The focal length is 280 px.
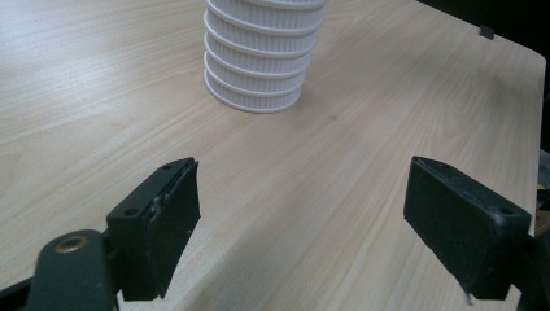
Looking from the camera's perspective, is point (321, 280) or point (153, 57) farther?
point (153, 57)

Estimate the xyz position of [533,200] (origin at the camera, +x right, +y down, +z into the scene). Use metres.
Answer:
(0.187, 0.032, 0.202)

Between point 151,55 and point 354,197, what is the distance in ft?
0.635

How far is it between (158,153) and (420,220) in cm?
14.2

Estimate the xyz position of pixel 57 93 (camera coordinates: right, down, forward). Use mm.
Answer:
(-142, -41, 183)

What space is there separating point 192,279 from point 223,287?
0.014 meters

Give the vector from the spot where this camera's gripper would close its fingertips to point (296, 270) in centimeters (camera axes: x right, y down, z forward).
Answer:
(0.1, 4.9, 2.4)

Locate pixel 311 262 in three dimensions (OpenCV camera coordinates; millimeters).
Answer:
(19, 54, 142)

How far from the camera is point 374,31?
34.7cm

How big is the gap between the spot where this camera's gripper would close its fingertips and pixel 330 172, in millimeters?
74

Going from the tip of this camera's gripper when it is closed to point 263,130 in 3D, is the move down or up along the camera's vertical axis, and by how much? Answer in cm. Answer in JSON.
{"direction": "up", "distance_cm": 2.5}

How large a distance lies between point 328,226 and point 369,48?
0.235 meters

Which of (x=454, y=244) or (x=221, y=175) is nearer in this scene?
(x=454, y=244)

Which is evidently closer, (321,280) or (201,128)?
(321,280)

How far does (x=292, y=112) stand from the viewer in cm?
21.6

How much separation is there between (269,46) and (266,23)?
0.014 meters

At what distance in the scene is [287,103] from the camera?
212 millimetres

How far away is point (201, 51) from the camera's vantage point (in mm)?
247

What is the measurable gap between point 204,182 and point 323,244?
0.075m

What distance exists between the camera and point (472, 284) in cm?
6.5

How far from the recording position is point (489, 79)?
0.320 meters

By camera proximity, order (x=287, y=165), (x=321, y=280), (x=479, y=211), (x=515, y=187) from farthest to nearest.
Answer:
(x=515, y=187)
(x=287, y=165)
(x=321, y=280)
(x=479, y=211)

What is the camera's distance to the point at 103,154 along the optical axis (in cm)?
16.0

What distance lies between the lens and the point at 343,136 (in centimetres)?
20.9

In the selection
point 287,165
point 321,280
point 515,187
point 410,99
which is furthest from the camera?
point 410,99

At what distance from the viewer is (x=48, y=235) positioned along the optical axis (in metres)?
0.127

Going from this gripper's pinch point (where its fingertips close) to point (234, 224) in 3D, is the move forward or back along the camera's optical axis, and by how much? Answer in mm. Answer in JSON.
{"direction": "forward", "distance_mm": 34}
